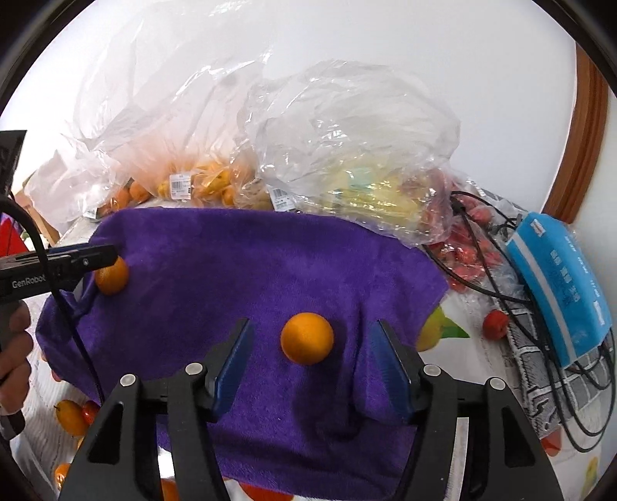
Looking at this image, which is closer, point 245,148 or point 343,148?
point 343,148

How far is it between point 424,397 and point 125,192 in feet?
1.481

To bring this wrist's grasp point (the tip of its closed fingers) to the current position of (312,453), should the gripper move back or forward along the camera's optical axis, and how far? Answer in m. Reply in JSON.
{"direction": "back", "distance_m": 0.024}

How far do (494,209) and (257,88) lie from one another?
30.2cm

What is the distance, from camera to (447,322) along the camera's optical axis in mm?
173

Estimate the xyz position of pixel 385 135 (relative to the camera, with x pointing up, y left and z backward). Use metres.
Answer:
(0.093, -0.053, -0.150)

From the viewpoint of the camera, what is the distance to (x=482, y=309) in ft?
0.589

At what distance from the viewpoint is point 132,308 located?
0.574 ft

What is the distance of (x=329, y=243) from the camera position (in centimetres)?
21.6

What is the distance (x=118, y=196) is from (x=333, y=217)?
350 mm

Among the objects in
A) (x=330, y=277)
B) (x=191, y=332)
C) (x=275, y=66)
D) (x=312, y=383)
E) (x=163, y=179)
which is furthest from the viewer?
(x=163, y=179)

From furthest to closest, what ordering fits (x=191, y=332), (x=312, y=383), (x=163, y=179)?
(x=163, y=179)
(x=191, y=332)
(x=312, y=383)

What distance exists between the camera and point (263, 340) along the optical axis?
0.164 m

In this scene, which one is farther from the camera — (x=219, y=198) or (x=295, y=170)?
(x=219, y=198)

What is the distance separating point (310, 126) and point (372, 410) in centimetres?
20.6

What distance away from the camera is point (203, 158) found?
0.249 m

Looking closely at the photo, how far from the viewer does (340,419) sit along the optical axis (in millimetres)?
119

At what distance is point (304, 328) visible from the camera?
0.465 feet

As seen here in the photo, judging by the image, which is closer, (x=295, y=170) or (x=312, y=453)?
(x=312, y=453)

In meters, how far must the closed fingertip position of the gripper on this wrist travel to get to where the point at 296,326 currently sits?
0.019

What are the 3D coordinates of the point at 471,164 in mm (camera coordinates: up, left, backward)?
(162, -264, -307)

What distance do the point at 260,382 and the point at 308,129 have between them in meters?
0.197

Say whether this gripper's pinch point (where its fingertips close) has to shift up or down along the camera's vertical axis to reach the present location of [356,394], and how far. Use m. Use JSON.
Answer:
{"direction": "down", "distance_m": 0.043}

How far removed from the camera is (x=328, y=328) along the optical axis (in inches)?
5.71

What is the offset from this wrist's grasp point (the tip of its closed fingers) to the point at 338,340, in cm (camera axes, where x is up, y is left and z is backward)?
(-1.8, -1.7, -3.2)

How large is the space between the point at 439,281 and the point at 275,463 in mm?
185

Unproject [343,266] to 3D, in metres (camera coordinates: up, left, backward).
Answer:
(-0.004, -0.027, -0.208)
